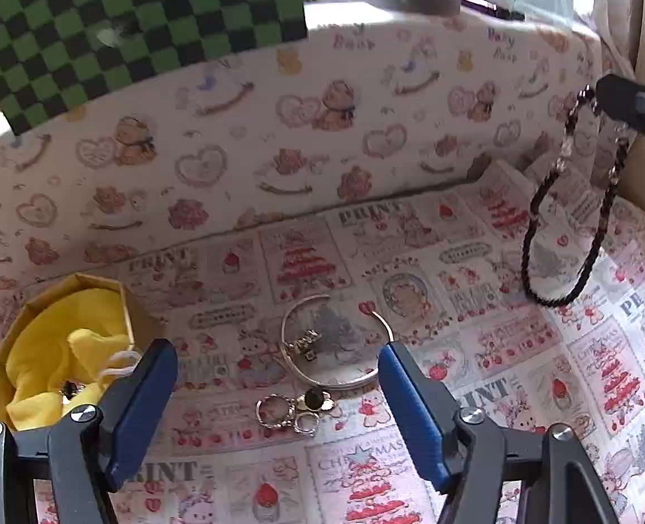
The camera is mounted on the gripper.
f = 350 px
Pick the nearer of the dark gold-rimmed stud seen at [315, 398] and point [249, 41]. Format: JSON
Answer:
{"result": "point [249, 41]"}
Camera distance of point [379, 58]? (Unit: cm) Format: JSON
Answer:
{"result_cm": 19.3}
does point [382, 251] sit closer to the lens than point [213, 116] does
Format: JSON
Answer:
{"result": false}
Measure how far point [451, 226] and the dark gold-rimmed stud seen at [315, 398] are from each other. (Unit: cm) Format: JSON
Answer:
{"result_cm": 16.8}
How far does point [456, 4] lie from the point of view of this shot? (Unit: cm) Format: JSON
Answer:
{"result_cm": 19.5}
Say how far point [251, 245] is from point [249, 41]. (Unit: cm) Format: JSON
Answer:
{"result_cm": 15.1}
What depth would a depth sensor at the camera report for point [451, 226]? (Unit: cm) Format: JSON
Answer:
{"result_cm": 25.9}
